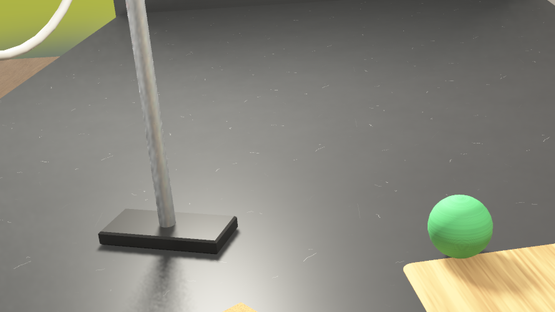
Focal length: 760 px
Q: Of the ball at <460, 226> and the spot at <273, 166>, which has the smaller depth?
A: The ball at <460, 226>.
Q: The spot at <496, 211> vs the spot at <429, 168>: is the first one farther from the camera? Answer yes or no.
A: No.
Q: Where along the depth axis is the spot at <232, 261>, counting from the camera? Measure in inches.
A: 27.9 inches.
Q: Which is further off, the spot at <208, 219> or the spot at <452, 203>?
A: The spot at <208, 219>.
Q: For this image, determine the depth of the spot at <149, 47>. Measure in inches.
A: 27.2 inches.
